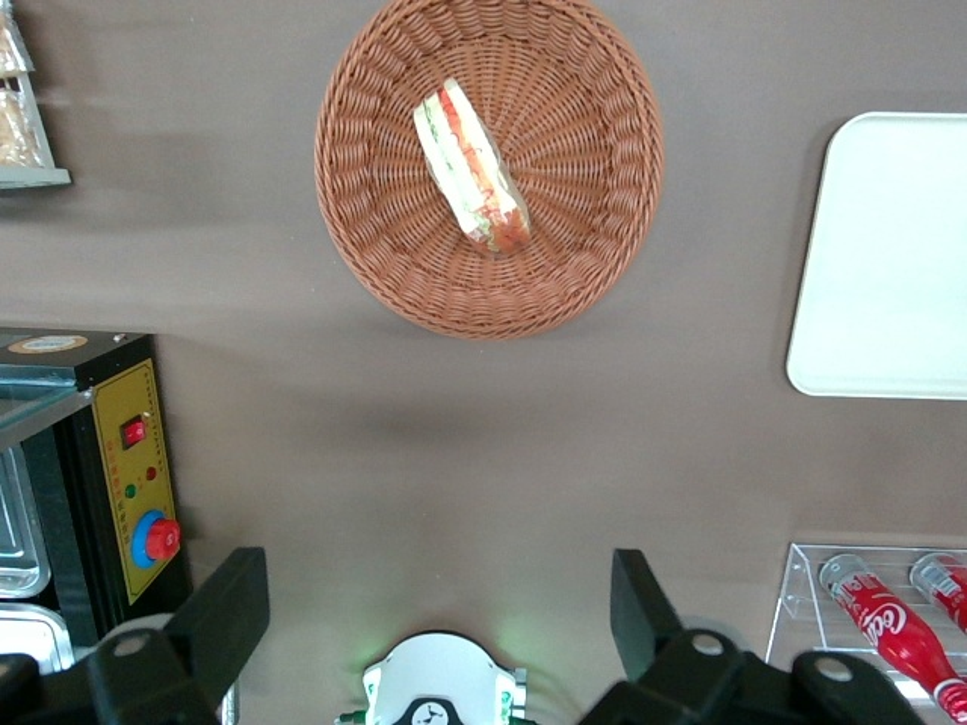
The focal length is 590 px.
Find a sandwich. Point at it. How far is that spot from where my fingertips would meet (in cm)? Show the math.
Where the fingertips would meet: at (444, 558), depth ~ 16.3 cm
Sandwich: at (472, 166), depth ~ 45.2 cm
Ahead = object depth - fingertip depth = 45.2 - 16.3 = 28.9 cm
Right of the fingertips ~ 0.0 cm
Down from the fingertips ~ -21.0 cm
Total distance = sqrt(ahead**2 + right**2 + down**2) = sqrt(28.9**2 + 0.0**2 + (-21.0)**2) = 35.7 cm
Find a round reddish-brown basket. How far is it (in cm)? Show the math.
Location: (573, 227)
Opposite edges: (315, 169), (662, 169)
Size in the image = 662 - 315 = 347 px
Physical size ~ 29.6 cm
Distance from the camera = focal length * physical size / size in the image = 590 * 29.6 / 347 = 50.3 cm
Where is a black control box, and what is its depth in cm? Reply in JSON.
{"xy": [130, 468], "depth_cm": 57.0}
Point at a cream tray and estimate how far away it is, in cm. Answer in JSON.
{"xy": [892, 259], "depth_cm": 55.9}
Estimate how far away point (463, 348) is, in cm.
60.1
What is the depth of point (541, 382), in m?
0.611
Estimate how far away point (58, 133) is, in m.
0.548
